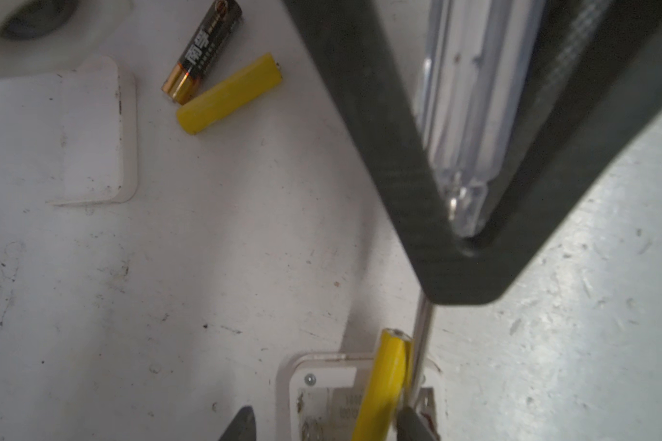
Question: How far to go forward till I'm level with the tilted yellow battery @ (378,404) (m)? Digits only.
Answer: 0.010

Question: Determine the left-right offset of the tilted yellow battery @ (378,404) from the fingertips. (Unit: m) Digits only. Positive means left.
Answer: -0.021

